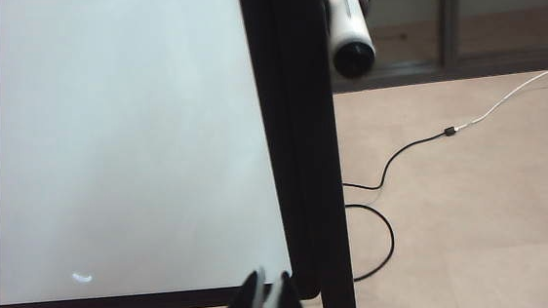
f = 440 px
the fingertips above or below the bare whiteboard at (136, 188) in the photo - below
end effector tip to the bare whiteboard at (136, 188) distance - 0.171 m
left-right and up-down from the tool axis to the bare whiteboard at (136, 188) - 0.090 m left, 0.084 m down
